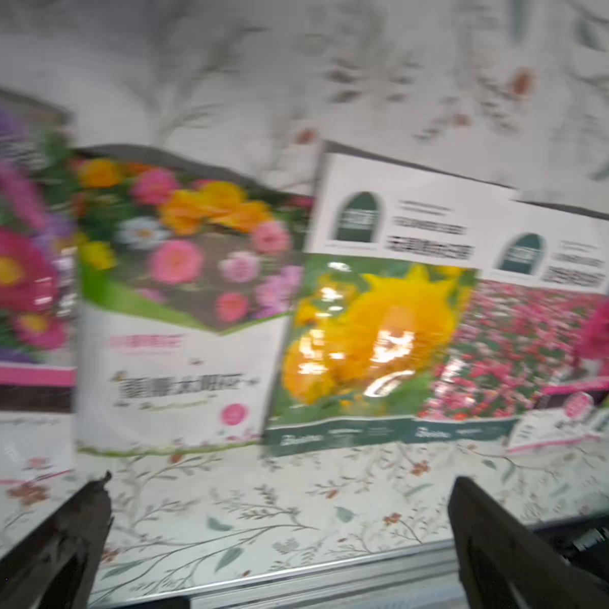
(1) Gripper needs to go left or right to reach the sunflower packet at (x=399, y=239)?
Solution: Right
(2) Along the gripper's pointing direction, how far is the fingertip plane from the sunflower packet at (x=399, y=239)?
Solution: 10.9 cm
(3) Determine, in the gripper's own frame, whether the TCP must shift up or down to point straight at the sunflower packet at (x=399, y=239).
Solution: Up
